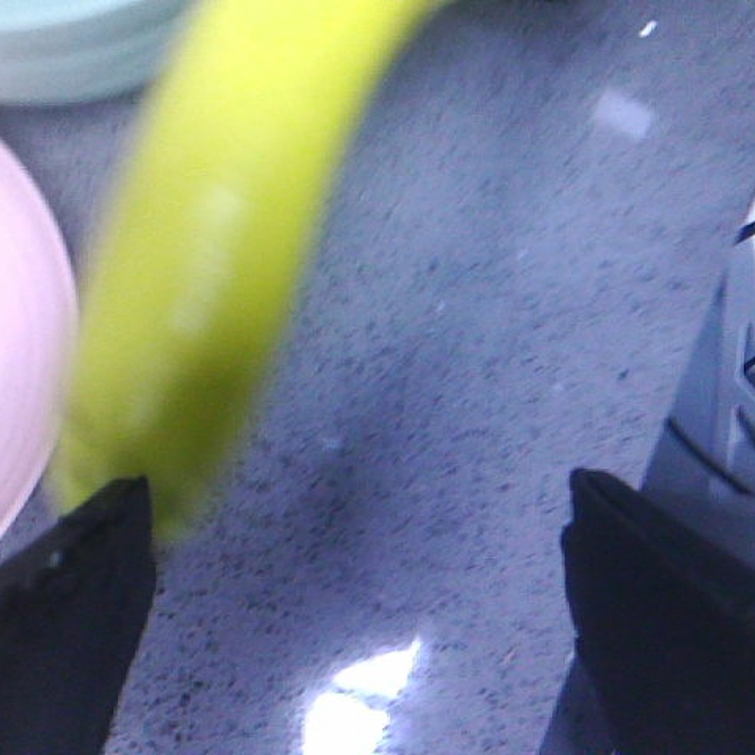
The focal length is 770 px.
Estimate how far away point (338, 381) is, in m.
0.276
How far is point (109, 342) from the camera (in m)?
0.132
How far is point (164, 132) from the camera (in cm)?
12.9
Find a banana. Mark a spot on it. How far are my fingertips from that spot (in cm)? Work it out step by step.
Where the fingertips would meet: pixel (355, 566), depth: about 11.6 cm
Banana: pixel (208, 232), depth: about 12.6 cm
Forward = object depth - fingertip depth = 12.6 - 11.6 = 1.0 cm
Right of the fingertips: about -2.4 cm
Down from the fingertips: about -5.2 cm
Total distance = sqrt(forward^2 + right^2 + down^2) = sqrt(1.0^2 + (-2.4)^2 + (-5.2)^2) = 5.8 cm
